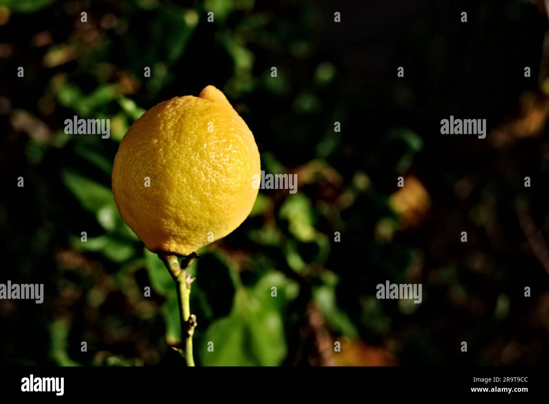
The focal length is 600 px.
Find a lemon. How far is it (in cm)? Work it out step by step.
Location: (186, 173)
Opposite edges: (151, 250), (221, 92)
Size in the image = √((221 − 151)² + (250 − 92)²) = 173 px
Actual size ≈ 7.4 cm
Distance = focal length × actual size / size in the image = 600 × 7.4 / 173 = 25.7 cm
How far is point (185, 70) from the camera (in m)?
0.431
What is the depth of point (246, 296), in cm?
39.2
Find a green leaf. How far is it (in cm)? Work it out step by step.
Location: (251, 326)
Opposite edges: (218, 365), (291, 281)
Size in the image = √((291 − 218)² + (365 − 281)²) = 111 px
Actual size ≈ 7.1 cm
Distance = focal length × actual size / size in the image = 600 × 7.1 / 111 = 38.4 cm
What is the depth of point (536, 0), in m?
0.574
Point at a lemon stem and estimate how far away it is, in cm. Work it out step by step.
Location: (183, 299)
Opposite edges: (175, 255), (192, 365)
Size in the image = √((192 − 175)² + (365 − 255)²) = 111 px
Actual size ≈ 4.9 cm
Distance = focal length × actual size / size in the image = 600 × 4.9 / 111 = 26.5 cm
